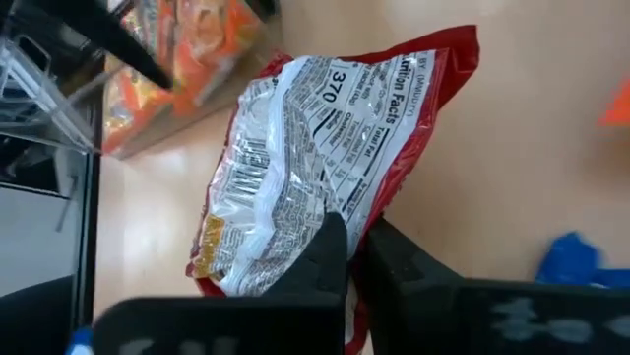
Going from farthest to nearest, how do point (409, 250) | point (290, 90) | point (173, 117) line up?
1. point (173, 117)
2. point (290, 90)
3. point (409, 250)

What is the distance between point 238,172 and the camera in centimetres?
13.7

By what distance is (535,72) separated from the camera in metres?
0.16

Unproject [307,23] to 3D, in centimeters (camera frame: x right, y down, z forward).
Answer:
(-0.6, -12.1, 25.2)

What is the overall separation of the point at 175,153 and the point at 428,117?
10.04 inches

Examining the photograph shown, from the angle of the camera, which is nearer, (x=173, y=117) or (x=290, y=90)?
(x=290, y=90)

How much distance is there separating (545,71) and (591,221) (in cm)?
7.4

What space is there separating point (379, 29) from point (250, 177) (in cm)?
14.8

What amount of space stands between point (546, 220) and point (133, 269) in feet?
0.97

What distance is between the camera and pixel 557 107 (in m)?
0.15

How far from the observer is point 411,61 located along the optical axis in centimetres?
10.5

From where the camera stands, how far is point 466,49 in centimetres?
9.8

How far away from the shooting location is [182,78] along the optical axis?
24.8cm

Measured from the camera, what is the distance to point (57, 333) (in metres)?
0.28

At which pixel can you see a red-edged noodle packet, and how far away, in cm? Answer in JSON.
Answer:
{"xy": [315, 149], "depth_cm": 11.4}

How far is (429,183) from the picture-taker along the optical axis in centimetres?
16.7

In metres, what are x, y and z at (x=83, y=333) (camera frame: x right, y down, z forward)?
(-0.173, 0.118, 0.236)

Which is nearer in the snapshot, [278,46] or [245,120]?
[245,120]
